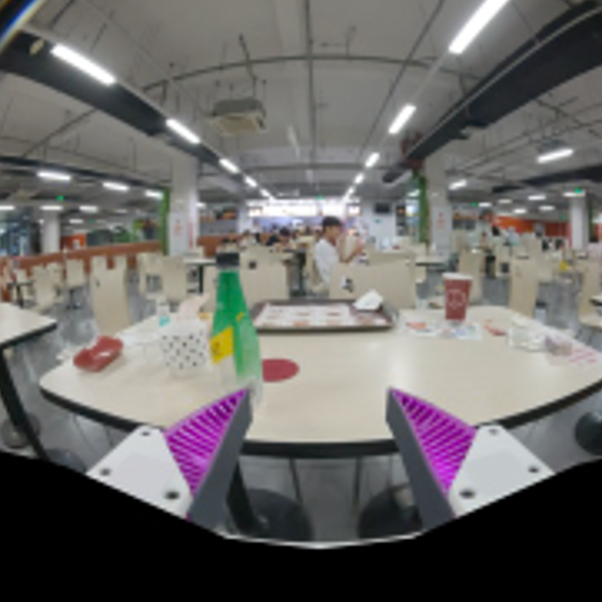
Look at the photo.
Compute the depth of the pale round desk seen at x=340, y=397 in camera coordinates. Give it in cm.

About 39.5 cm

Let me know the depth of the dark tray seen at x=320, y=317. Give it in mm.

About 791 mm

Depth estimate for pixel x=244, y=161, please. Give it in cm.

About 705.2 cm

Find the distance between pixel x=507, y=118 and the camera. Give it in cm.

About 366.1 cm

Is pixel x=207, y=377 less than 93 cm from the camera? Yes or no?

Yes

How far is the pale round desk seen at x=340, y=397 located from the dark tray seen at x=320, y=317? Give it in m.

About 0.407 m

